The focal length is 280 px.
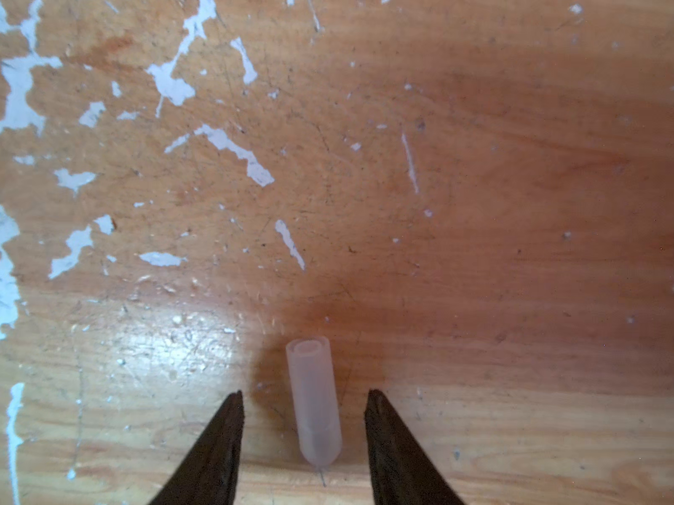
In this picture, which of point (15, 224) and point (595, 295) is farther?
point (595, 295)

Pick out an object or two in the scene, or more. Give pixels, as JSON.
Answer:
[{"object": "clear cap", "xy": [312, 384]}]

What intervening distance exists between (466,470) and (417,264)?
0.256ft

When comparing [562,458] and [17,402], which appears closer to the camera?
[17,402]

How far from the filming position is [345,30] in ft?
0.321

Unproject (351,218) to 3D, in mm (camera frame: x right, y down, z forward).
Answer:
(5, -12, 104)

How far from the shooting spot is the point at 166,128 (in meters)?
0.093

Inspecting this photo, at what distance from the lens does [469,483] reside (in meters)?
0.119

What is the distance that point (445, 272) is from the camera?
11.0cm

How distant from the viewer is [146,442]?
0.334 ft

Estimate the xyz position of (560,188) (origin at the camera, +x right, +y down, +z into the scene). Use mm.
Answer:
(81, -22, 113)

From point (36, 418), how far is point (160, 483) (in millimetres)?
52

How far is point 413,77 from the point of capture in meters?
0.102

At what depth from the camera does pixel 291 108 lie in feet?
0.321

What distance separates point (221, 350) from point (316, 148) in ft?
0.255

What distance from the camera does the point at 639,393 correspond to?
124 mm

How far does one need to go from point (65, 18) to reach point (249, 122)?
0.071 meters
